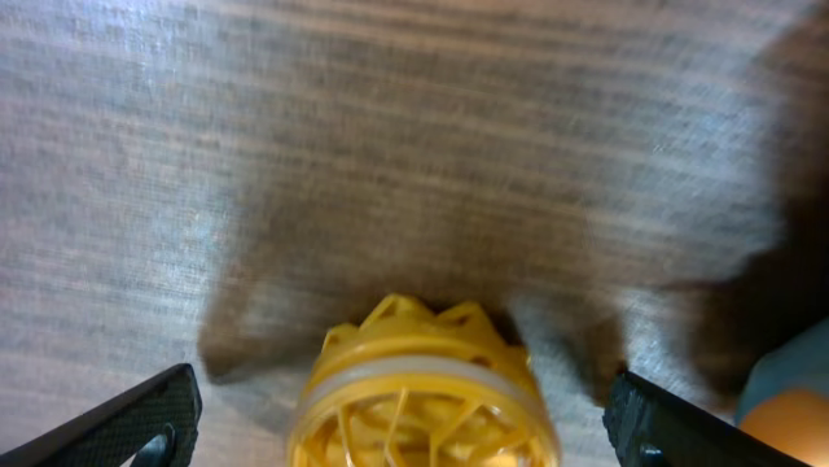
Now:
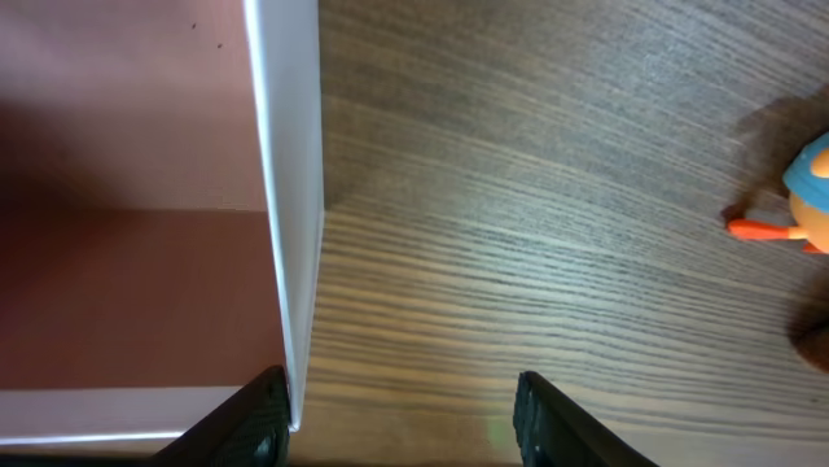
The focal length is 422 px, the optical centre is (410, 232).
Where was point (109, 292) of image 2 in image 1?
out of view
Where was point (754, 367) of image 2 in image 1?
out of view
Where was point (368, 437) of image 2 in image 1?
out of view
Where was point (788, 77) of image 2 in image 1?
[658, 247]
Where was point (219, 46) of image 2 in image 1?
out of view
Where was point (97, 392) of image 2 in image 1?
out of view
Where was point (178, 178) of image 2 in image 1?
out of view
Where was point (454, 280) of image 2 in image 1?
out of view
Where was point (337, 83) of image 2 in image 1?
out of view
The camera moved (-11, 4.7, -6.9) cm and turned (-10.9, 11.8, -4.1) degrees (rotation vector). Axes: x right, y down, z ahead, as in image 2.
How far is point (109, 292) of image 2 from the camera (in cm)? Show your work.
Match in image 1: out of view, so can't triangulate
Depth by eye ≈ 12.1 cm
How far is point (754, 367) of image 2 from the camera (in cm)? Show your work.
Match in image 1: out of view, so can't triangulate
Depth by eye ≈ 27.6 cm
